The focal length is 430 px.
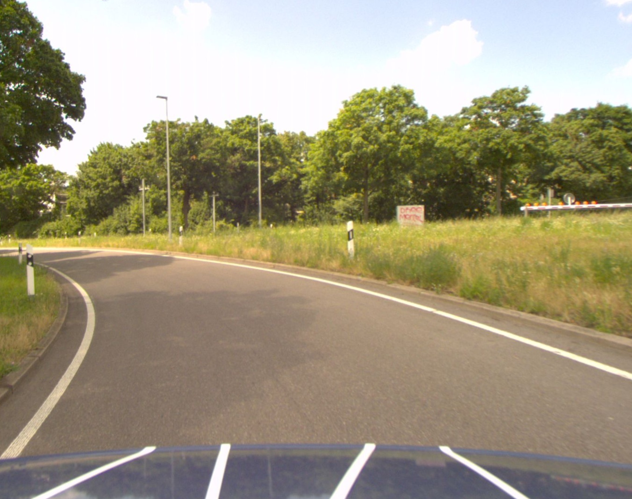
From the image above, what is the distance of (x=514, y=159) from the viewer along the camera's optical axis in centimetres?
4092

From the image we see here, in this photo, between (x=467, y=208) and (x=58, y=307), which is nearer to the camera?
(x=58, y=307)

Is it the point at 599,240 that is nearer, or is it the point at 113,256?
the point at 599,240

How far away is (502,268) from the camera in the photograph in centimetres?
894

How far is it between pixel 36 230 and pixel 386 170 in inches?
1899

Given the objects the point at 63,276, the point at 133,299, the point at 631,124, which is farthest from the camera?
the point at 631,124

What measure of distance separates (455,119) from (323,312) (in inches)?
1827

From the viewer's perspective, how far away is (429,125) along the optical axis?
123ft

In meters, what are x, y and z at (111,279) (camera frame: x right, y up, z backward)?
(-6.62, -1.00, -12.74)

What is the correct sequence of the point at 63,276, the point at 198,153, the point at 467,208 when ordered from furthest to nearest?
the point at 467,208, the point at 198,153, the point at 63,276

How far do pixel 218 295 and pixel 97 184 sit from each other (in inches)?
1804

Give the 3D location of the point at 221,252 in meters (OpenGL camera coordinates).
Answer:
(-3.97, -0.14, -16.98)

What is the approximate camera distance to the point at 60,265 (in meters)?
17.9

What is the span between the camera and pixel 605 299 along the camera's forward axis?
649cm

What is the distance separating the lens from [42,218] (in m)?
59.7

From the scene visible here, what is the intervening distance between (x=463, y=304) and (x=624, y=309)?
2.06 metres

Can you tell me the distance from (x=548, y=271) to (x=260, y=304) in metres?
5.42

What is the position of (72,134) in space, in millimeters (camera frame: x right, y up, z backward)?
(-10053, 4747, -15768)

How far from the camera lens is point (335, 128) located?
38717mm

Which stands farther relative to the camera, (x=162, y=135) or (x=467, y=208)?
(x=467, y=208)

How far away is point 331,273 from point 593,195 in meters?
44.8

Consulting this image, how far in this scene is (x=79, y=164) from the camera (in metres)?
51.3

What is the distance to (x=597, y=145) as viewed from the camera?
48787 millimetres
